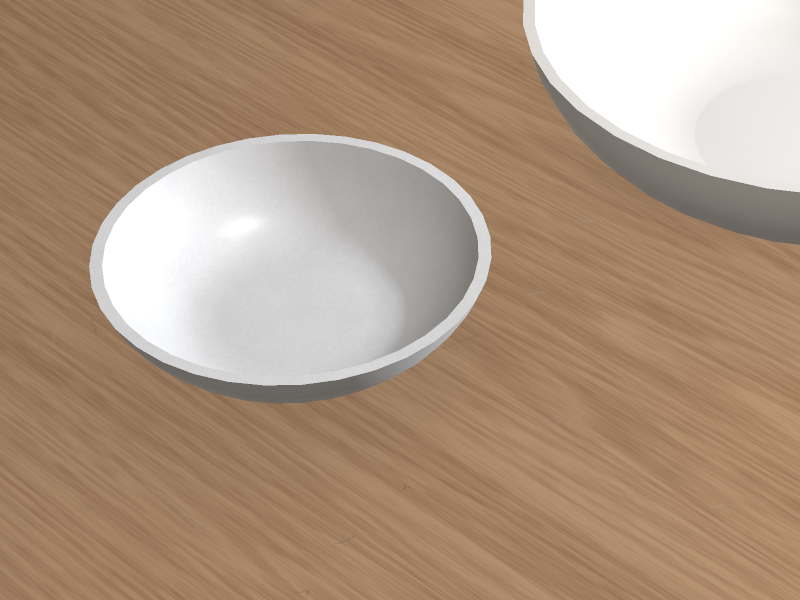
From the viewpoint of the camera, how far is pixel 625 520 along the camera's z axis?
498 mm

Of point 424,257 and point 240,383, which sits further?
point 424,257

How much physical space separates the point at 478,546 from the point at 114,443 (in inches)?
3.50

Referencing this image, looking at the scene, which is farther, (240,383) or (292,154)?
(292,154)

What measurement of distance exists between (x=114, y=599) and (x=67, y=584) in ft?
0.037

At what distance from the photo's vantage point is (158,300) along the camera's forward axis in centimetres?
54.7

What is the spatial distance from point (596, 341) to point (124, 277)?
0.371 ft

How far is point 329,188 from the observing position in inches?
22.46

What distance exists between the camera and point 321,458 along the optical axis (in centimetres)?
51.5

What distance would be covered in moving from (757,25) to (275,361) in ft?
0.604

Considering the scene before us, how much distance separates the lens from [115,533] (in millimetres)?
499

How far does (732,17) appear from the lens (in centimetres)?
63.1

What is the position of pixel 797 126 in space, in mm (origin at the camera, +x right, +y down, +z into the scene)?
(105, -46, 602)

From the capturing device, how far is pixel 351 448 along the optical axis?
518 mm

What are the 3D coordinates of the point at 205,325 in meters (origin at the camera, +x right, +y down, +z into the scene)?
(-0.046, 0.006, 0.546)

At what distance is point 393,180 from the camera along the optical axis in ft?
1.852

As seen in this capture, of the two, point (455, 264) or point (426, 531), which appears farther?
point (455, 264)

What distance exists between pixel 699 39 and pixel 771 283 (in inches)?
3.78

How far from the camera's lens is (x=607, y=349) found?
1.777 feet

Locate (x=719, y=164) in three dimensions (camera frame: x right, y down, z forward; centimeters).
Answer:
(8.3, -3.5, 59.0)
